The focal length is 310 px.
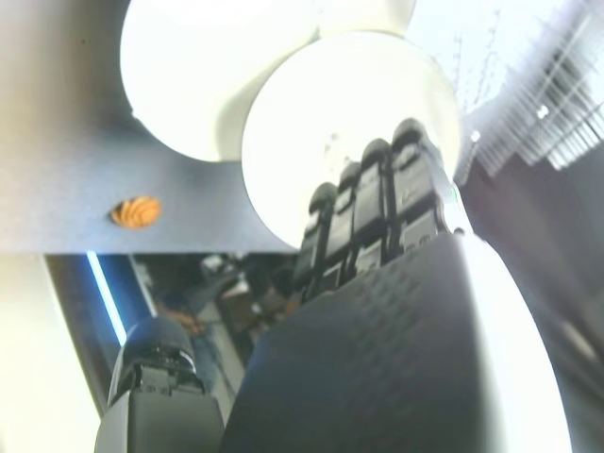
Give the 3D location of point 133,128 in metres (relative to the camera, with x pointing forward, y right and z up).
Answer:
(0.215, -0.132, 0.078)

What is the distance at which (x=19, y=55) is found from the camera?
0.459 feet

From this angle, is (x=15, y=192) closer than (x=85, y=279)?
Yes

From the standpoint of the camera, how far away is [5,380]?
0.407 metres

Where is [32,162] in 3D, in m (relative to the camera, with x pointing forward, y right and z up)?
(0.195, -0.186, 0.050)

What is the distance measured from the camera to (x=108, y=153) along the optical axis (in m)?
0.222

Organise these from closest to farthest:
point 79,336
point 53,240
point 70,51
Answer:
point 70,51
point 53,240
point 79,336

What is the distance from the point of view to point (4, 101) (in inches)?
6.05

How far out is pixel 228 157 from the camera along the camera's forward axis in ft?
0.801

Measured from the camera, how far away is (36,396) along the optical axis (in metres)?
0.418

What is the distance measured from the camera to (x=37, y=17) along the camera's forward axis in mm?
131

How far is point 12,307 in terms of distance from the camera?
0.447 metres

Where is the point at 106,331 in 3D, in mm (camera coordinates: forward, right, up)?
(505, -355, -148)

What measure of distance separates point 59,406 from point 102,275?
0.213m

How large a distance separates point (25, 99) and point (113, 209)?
5.27 inches

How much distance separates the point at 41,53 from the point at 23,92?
0.086 ft

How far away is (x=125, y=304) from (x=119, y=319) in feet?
0.102

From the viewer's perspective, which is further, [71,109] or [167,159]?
[167,159]

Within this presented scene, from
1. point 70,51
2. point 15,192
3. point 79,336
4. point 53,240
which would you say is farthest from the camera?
point 79,336

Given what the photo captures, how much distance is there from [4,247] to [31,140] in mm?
126

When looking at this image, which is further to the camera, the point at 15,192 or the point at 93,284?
the point at 93,284

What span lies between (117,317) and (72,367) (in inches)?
3.85

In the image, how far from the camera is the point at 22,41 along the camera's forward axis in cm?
13.6
